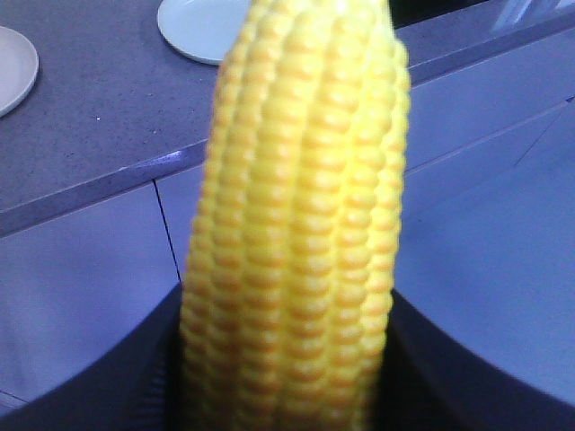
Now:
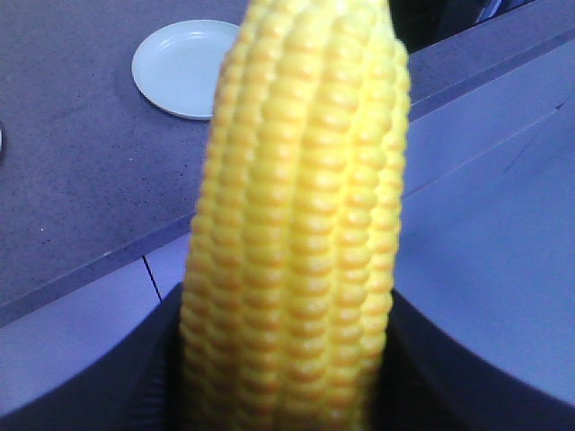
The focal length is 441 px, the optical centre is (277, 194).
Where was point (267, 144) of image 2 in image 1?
moved
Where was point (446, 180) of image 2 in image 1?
[452, 163]
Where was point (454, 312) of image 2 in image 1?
[453, 297]
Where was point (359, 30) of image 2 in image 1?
moved
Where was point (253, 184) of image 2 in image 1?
moved
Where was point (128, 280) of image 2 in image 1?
[140, 204]
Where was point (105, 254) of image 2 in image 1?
[121, 169]
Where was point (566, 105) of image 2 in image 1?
out of view
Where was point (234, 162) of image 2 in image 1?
moved
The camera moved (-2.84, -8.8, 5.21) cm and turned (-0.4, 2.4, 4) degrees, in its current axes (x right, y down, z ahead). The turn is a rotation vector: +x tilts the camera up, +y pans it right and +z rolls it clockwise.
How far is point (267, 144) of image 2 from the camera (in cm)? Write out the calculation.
Match in image 1: it moved, so can't triangulate
Depth ≈ 8.7 cm
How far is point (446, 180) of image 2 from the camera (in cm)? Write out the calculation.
Match in image 1: (452, 163)
Lens distortion: small
With the camera's turn undone = (452, 163) rotated by (0.4, -2.4, -4) degrees = (428, 149)
Disparity in y = 149 - 180 = -31 px
Pixels from centre = 149 - 194 = -45 px
Depth = (focal length × move down - pixels from centre × move ahead) / disparity = (441 × (-8.8) - (-45) × 5.21) / (-31) = (-3880.8 - (-234.45)) / (-31) = -3646.35 / (-31) = 117.6 cm
